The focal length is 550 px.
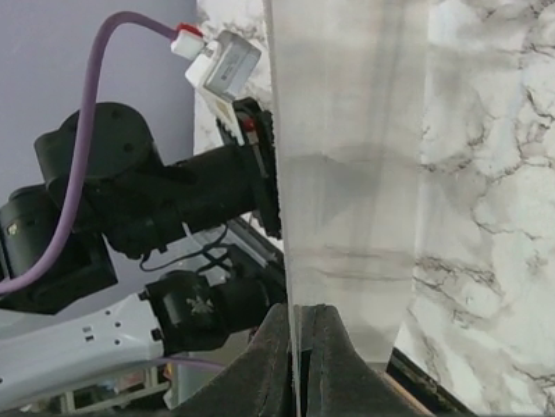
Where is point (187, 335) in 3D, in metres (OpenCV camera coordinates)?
(-0.095, 0.135, 0.584)

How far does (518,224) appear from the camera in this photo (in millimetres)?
354

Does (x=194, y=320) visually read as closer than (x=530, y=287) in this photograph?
No

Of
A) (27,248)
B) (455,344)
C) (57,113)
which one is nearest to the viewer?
(27,248)

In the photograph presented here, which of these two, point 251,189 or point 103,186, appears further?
point 251,189

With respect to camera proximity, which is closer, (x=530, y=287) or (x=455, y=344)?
(x=530, y=287)

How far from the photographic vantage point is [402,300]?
0.449m

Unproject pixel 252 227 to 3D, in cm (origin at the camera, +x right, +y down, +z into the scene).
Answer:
(-3.0, 2.4, 69.7)

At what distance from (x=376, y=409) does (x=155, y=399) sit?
9.715ft

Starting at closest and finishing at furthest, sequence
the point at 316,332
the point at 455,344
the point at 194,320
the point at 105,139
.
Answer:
the point at 316,332 < the point at 105,139 < the point at 455,344 < the point at 194,320

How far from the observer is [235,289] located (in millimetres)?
644

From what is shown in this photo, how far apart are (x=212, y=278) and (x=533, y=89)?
513mm

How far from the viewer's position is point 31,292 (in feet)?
1.269

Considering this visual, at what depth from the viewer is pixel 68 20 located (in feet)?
2.383

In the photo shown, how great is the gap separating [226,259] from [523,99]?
1.587 feet

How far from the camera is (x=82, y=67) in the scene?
75.6 cm

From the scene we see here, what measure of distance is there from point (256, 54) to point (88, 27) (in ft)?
1.425

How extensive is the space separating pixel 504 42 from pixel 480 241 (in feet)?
0.448

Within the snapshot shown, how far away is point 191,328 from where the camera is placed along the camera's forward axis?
586mm

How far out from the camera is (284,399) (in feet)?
0.264

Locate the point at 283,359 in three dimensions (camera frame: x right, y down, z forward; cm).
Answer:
(0.1, 2.7, 9.7)

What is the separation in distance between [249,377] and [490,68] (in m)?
0.331

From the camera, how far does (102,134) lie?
34.1 centimetres
